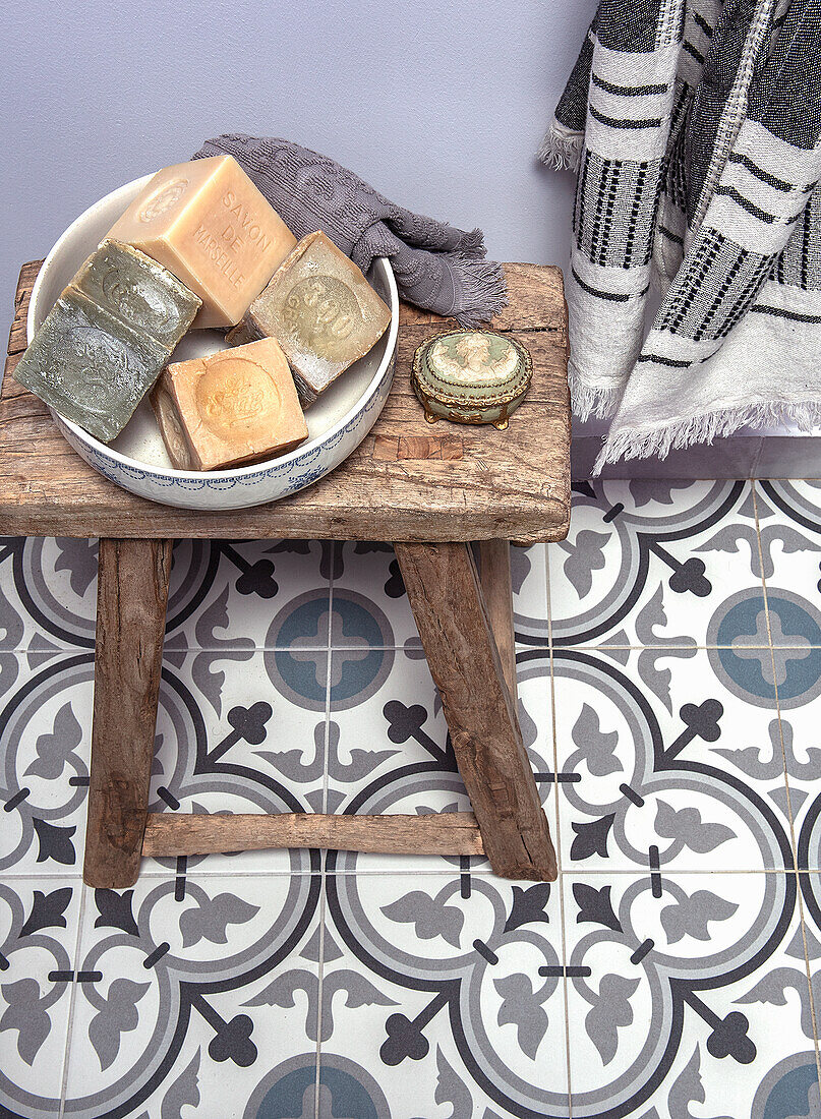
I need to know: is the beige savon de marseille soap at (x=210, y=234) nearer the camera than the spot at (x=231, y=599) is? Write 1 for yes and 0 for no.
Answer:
1
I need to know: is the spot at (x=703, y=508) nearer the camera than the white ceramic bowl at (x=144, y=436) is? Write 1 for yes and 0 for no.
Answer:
0
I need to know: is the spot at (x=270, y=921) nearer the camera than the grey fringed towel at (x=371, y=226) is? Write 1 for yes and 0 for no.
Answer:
0
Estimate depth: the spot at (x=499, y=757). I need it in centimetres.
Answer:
Roughly 114.8 centimetres from the viewpoint.
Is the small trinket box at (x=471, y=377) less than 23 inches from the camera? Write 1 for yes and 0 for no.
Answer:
0
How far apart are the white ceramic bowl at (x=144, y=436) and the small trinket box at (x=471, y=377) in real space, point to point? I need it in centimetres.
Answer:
Looks like 22.0 centimetres.
